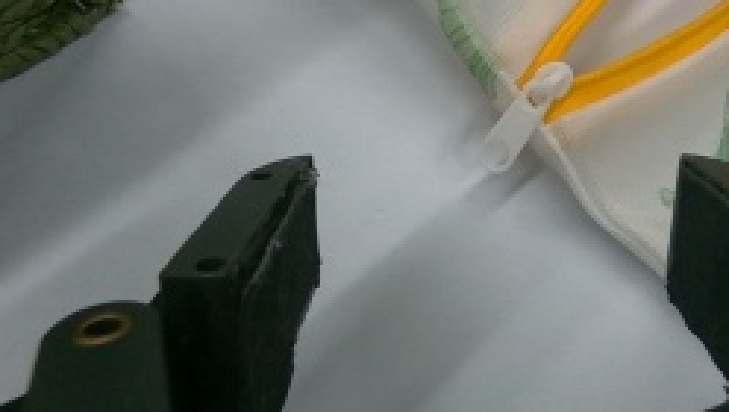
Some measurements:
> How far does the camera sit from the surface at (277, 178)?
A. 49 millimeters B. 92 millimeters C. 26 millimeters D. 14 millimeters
B. 92 millimeters
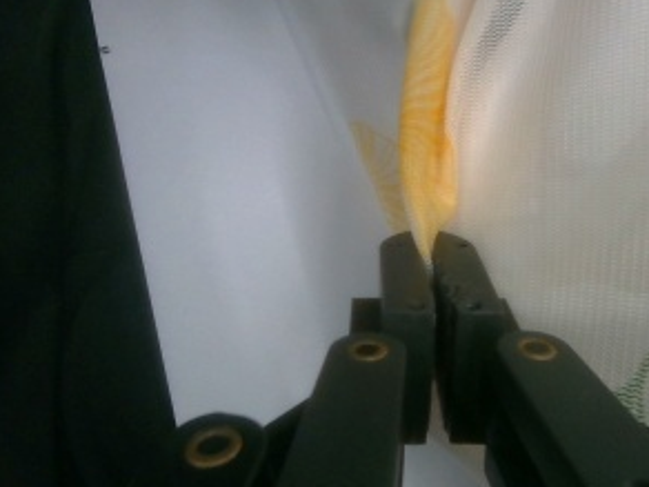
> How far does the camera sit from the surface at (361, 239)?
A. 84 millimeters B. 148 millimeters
B. 148 millimeters
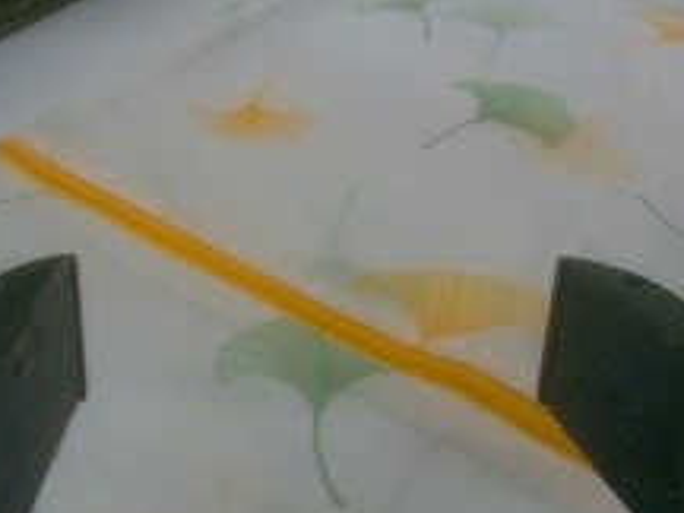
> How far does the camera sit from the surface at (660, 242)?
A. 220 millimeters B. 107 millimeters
A. 220 millimeters
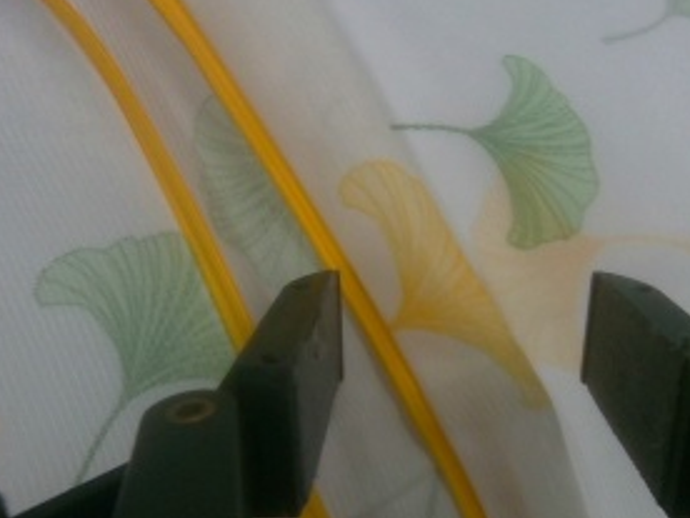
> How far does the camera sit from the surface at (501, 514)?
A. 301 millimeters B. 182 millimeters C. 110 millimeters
C. 110 millimeters
